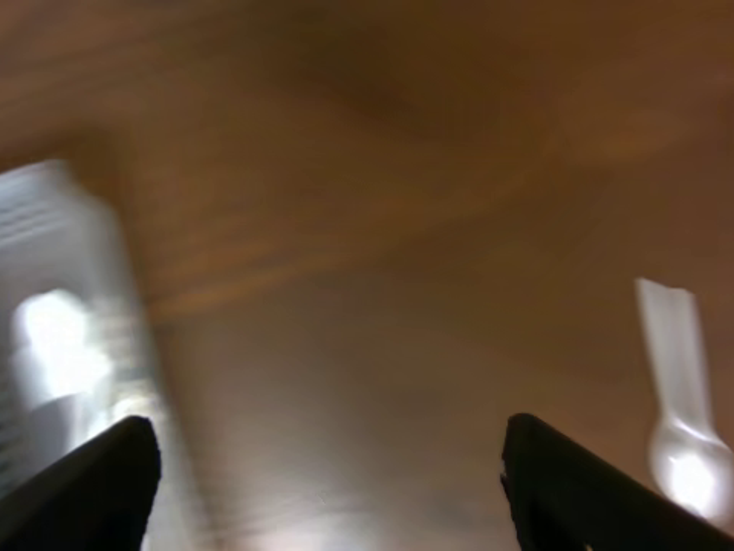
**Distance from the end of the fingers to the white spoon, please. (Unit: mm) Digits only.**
397

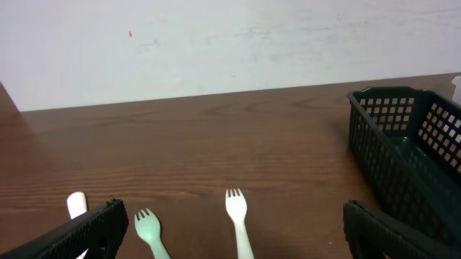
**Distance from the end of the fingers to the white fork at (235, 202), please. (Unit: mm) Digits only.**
204

